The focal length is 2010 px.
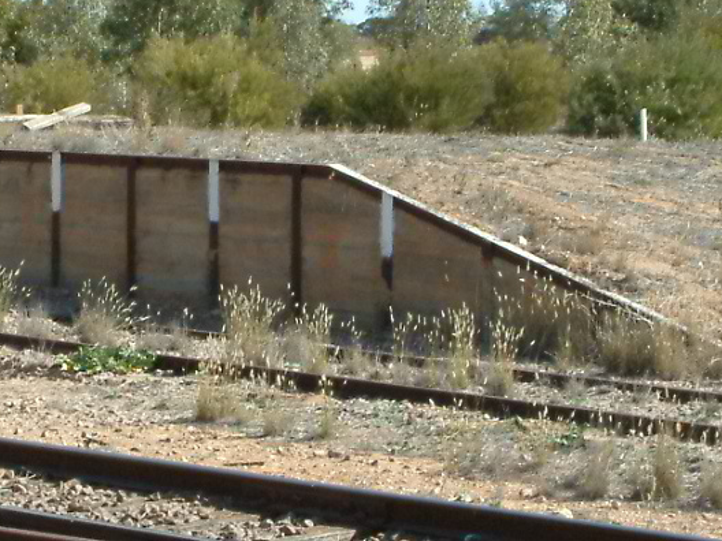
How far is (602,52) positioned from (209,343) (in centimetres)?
3696

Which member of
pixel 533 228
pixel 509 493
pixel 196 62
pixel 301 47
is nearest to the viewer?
pixel 509 493

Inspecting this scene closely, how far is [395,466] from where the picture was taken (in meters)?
13.9

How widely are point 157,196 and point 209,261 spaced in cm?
111

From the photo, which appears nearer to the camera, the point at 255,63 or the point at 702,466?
the point at 702,466

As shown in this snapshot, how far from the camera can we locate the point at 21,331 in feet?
68.9

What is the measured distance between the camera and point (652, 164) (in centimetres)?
3180

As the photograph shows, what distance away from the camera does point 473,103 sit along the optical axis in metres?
43.2

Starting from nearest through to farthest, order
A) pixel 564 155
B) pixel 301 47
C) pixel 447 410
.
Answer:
pixel 447 410 → pixel 564 155 → pixel 301 47

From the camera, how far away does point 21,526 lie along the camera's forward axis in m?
11.1

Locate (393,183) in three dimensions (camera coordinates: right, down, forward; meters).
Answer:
(0.39, -1.06, 24.51)

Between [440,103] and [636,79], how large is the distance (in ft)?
13.5

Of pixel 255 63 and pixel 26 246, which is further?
pixel 255 63

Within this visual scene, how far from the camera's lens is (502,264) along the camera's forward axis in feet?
66.6

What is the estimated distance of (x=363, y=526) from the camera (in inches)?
450

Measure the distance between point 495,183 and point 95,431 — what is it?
11.4 m

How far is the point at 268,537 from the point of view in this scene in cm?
1119

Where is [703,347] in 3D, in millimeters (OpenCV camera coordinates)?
(3161, 716, 18777)

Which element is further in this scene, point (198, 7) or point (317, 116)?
point (198, 7)

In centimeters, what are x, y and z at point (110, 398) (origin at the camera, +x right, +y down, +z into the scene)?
(-211, 107, 1676)

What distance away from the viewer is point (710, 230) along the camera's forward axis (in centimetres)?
2535

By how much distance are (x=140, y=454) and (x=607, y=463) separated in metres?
3.26

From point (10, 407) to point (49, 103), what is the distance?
40456mm
